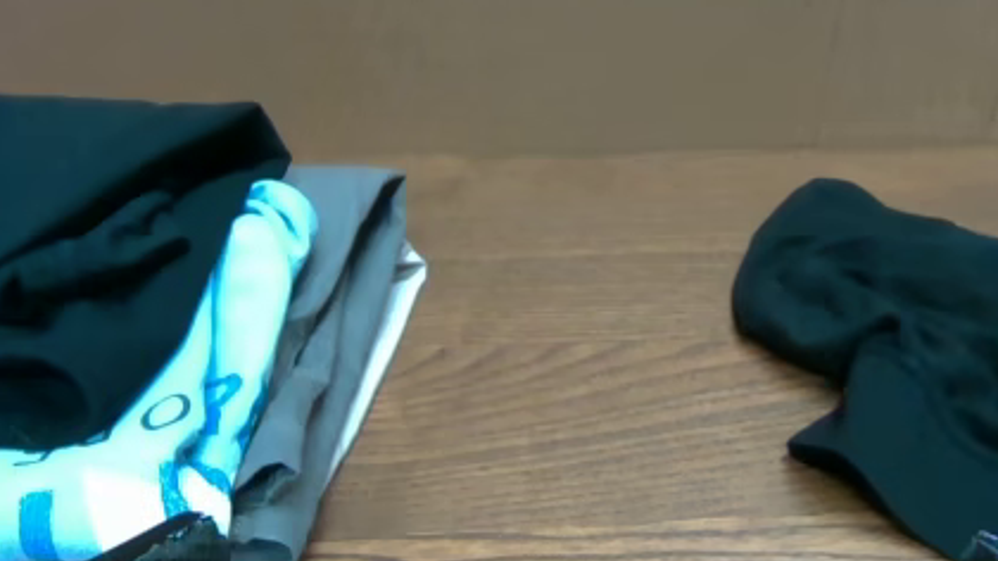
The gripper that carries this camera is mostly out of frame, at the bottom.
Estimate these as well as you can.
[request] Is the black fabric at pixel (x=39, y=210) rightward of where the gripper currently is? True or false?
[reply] false
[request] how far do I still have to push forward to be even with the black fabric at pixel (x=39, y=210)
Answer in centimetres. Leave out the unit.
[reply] 18.3
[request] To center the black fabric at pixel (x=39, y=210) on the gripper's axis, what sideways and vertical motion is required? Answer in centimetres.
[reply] left by 19.8 / down by 2.3
